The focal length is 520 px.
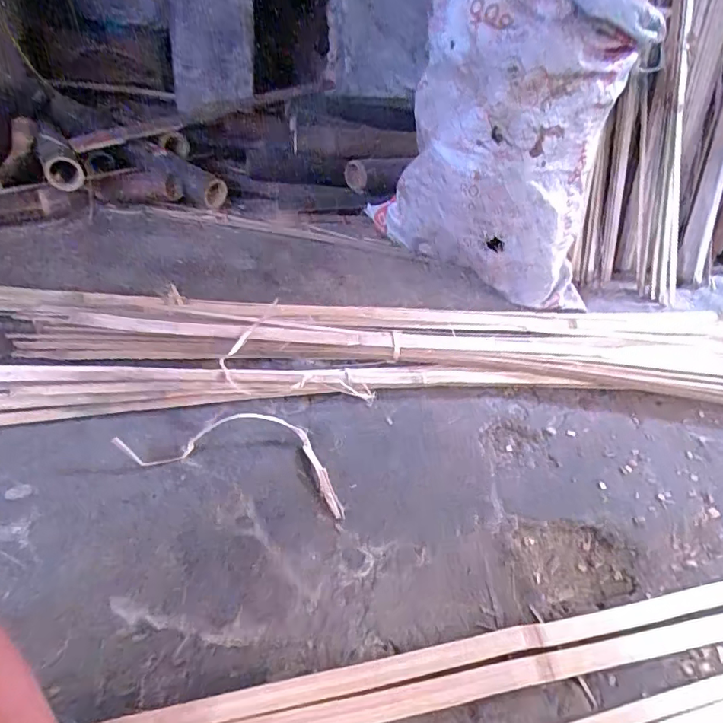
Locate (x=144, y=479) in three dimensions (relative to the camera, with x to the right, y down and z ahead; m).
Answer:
(-0.286, 0.156, 0.690)

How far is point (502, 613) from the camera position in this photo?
2.065 feet

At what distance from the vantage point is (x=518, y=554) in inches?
27.25

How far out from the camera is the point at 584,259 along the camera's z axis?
1178mm

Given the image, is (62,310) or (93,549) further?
(62,310)

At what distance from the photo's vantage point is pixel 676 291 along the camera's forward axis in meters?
1.234

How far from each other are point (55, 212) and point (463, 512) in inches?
44.27

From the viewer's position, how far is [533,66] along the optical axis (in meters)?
0.815

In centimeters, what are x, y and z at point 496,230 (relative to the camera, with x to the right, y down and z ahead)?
(26.1, -25.2, 101.3)

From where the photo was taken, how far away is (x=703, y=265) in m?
1.314

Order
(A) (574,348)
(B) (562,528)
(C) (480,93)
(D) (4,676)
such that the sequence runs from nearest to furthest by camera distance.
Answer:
(D) (4,676) < (B) (562,528) < (C) (480,93) < (A) (574,348)

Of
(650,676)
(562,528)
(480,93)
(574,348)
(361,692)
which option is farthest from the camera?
(574,348)

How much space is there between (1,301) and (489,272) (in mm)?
919

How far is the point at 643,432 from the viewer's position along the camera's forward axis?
880mm

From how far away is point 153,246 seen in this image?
46.49 inches

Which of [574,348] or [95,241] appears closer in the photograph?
[574,348]

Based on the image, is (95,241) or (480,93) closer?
(480,93)

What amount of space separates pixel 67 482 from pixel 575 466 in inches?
28.68

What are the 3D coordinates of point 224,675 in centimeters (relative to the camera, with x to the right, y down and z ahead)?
(-14.0, 32.1, 53.6)

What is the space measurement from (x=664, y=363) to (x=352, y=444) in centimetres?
65.2

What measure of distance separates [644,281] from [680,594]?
2.572 ft

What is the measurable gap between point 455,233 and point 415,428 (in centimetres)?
45.4

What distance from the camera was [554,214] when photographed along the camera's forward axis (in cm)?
98.2
